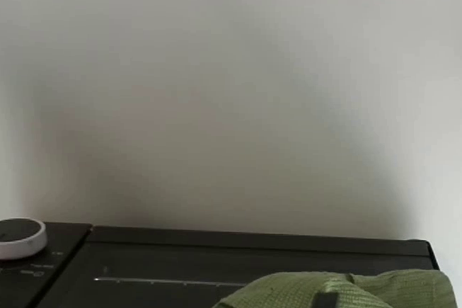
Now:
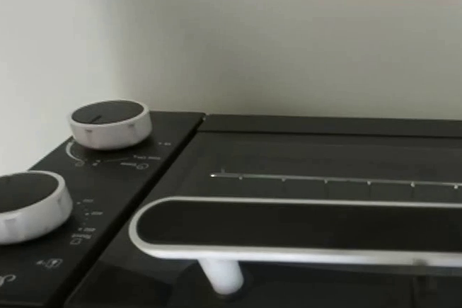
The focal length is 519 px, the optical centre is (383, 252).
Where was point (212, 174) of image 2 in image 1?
[96, 278]
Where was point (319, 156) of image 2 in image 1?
[182, 264]
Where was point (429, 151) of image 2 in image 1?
[266, 260]
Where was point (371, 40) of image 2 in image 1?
[228, 174]
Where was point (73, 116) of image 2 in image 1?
out of view
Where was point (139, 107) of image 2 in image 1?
[37, 226]
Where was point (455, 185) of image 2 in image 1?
hidden
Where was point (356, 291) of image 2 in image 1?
out of view
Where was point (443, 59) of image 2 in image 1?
[282, 189]
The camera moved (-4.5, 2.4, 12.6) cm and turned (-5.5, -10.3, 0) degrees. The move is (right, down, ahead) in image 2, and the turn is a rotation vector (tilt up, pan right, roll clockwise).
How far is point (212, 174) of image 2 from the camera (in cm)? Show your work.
Match in image 1: (96, 278)
Lens distortion: small
Without the rotation = (96, 278) rotated by (5.5, 10.3, 0) degrees = (208, 228)
Disparity in y = 228 - 174 = 54 px
Pixels from centre = 228 - 252 = -24 px
Depth = (focal length * move down - pixels from centre * move ahead) / disparity = (519 * 2.4 - (-24) * 12.6) / 54 = (1245.6 - (-302.4)) / 54 = 1548 / 54 = 28.7 cm
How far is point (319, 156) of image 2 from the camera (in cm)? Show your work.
Match in image 1: (182, 264)
Lens distortion: small
Without the rotation = (182, 264) rotated by (5.5, 10.3, 0) degrees = (283, 215)
Disparity in y = 215 - 156 = 59 px
Pixels from centre = 215 - 252 = -37 px
Depth = (focal length * move down - pixels from centre * move ahead) / disparity = (519 * 2.4 - (-37) * 12.6) / 59 = (1245.6 - (-466.2)) / 59 = 1711.8 / 59 = 29.0 cm
